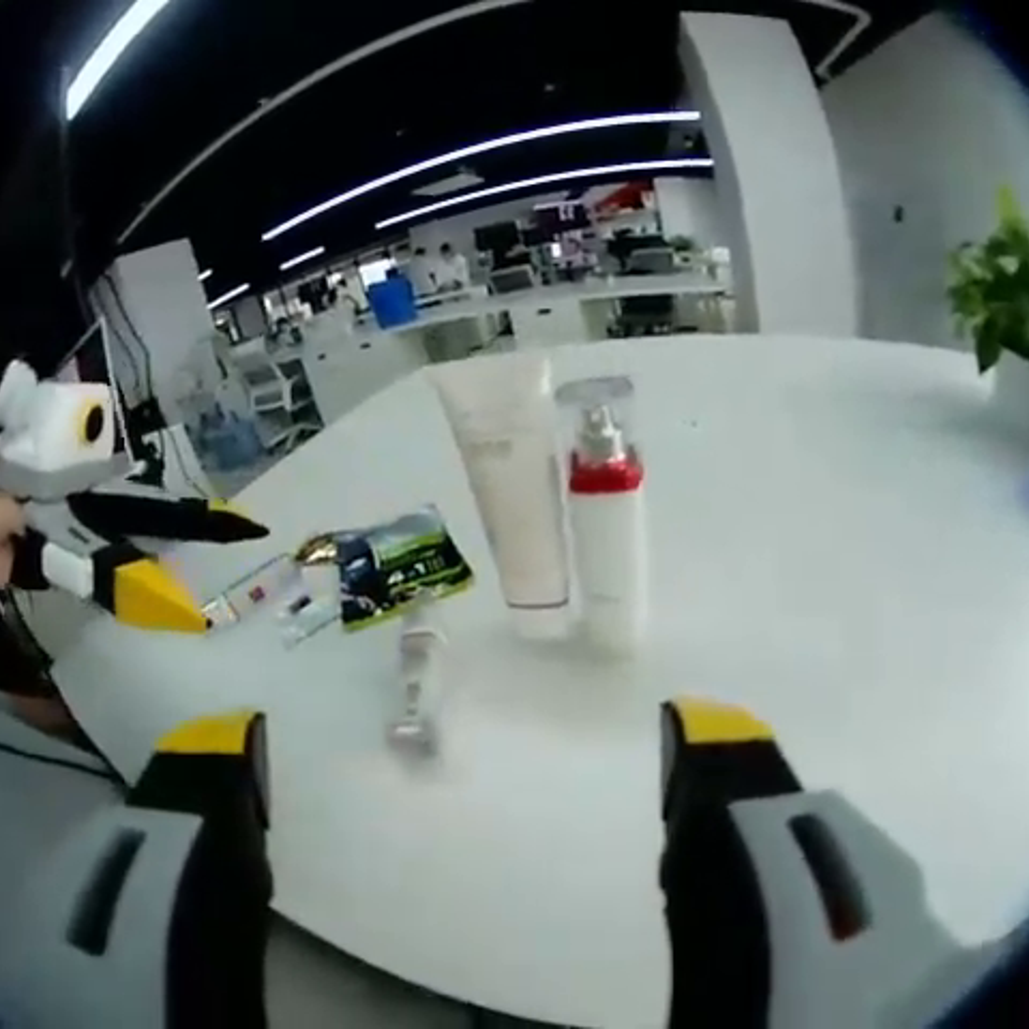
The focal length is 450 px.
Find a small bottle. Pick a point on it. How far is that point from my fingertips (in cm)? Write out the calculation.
Where the fingertips would meet: at (500, 694), depth: about 12.8 cm
Small bottle: at (607, 519), depth: about 21.5 cm
Forward = object depth - fingertip depth = 21.5 - 12.8 = 8.7 cm
Right of the fingertips: about 6.0 cm
Down from the fingertips: about -5.1 cm
Total distance = sqrt(forward^2 + right^2 + down^2) = sqrt(8.7^2 + 6.0^2 + (-5.1)^2) = 11.7 cm
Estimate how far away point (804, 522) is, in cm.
30.8
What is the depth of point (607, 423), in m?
0.20
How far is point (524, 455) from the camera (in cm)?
22.7
